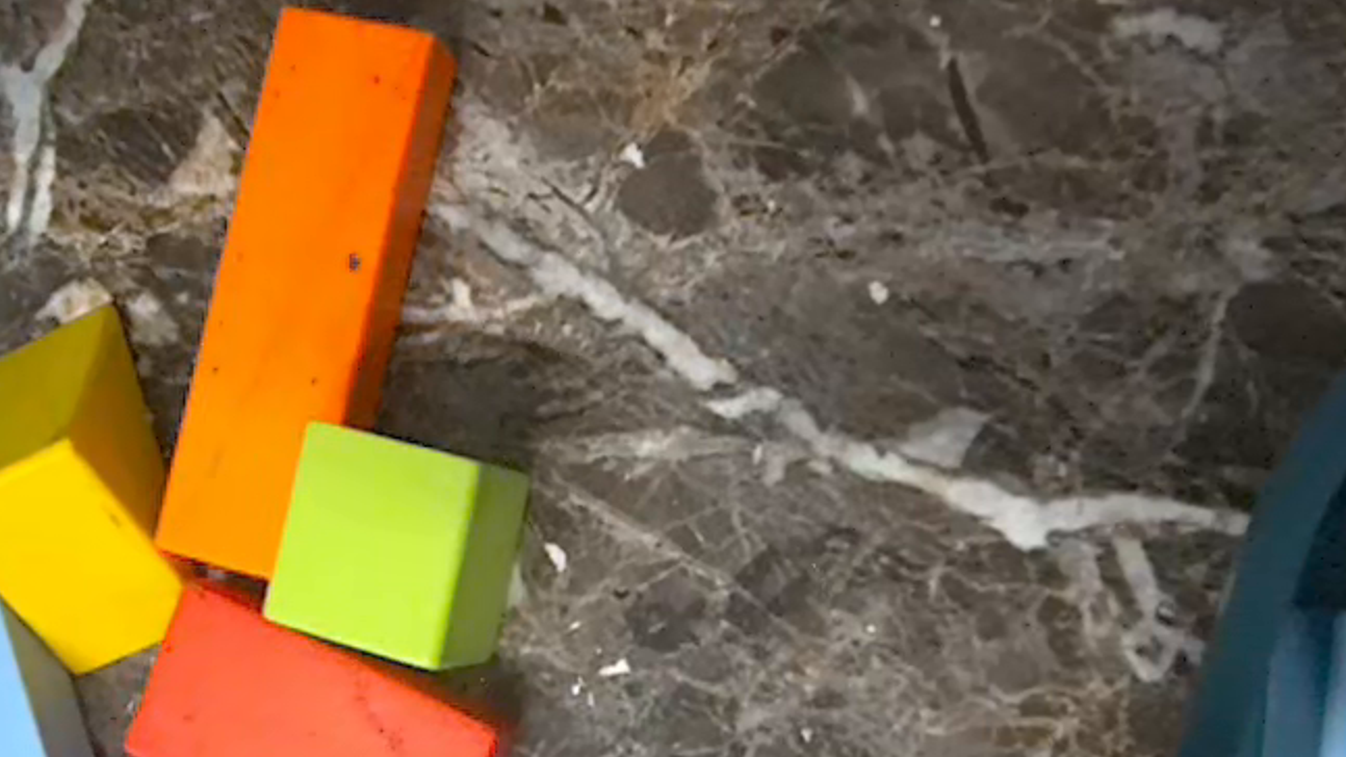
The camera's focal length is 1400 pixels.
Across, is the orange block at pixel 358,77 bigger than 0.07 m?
no
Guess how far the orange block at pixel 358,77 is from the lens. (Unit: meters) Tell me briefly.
Its depth is about 0.234 m.
